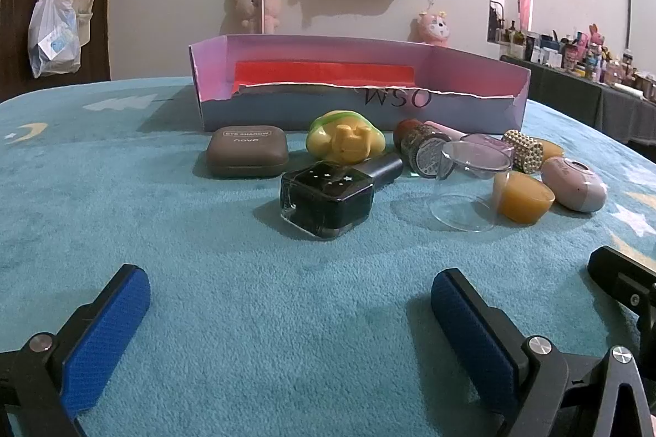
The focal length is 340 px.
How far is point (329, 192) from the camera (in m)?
0.143
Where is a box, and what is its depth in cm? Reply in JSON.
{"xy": [441, 83], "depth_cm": 45.1}
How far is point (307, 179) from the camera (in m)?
0.152
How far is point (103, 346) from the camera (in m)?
0.074
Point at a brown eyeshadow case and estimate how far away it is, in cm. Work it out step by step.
Position in the image: (256, 151)
Edges: (206, 151), (287, 151)
Size in the image = 287 - 206 = 81 px
True size: about 4.7 cm
Depth = focal length * true size / size in the image = 340 * 4.7 / 81 = 19.7 cm
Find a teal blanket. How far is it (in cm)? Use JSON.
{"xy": [290, 391], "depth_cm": 7.9}
